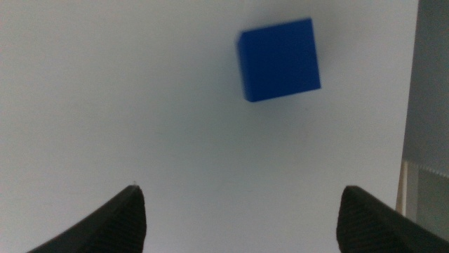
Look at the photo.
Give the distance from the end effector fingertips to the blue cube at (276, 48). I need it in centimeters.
11.7 centimeters.
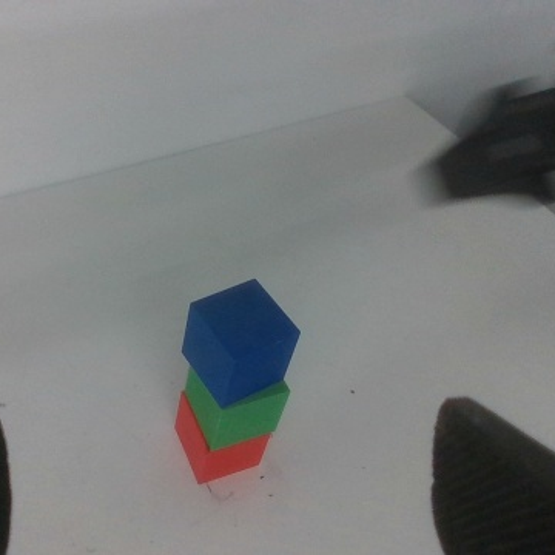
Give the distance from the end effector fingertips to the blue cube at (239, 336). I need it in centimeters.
31.3 centimeters.
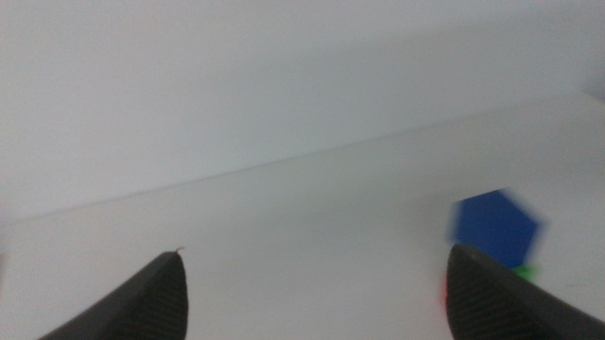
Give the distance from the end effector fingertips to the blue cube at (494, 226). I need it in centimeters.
30.4 centimeters.
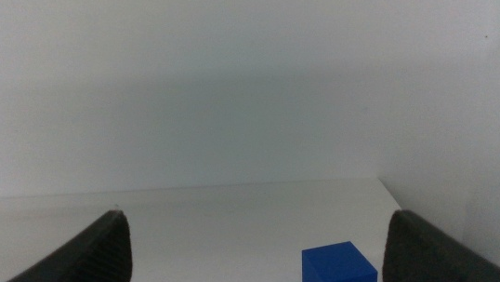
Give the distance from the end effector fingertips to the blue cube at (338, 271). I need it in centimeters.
25.1 centimeters.
